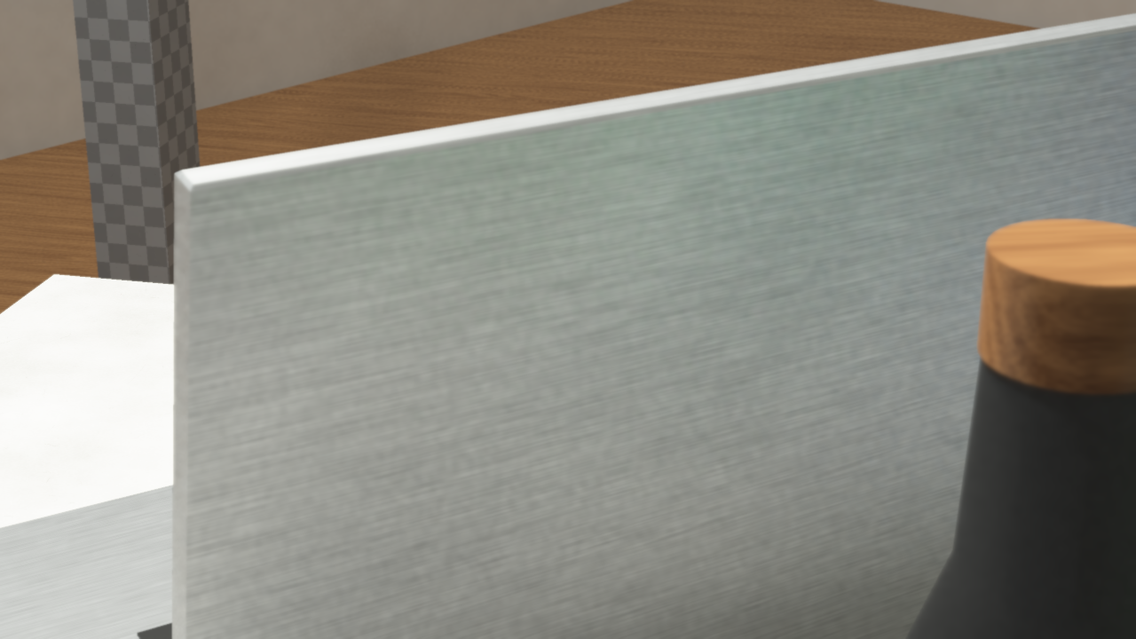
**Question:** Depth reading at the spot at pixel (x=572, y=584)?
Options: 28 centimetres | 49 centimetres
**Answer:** 49 centimetres

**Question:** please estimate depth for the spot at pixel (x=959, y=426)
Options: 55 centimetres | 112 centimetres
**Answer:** 55 centimetres

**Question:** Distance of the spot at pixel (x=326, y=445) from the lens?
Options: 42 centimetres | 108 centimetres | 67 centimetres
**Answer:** 42 centimetres

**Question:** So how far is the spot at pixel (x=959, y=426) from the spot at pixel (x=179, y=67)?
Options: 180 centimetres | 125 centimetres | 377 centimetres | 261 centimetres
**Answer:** 180 centimetres

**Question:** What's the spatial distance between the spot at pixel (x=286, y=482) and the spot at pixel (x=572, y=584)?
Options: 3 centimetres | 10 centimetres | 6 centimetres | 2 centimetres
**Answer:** 10 centimetres

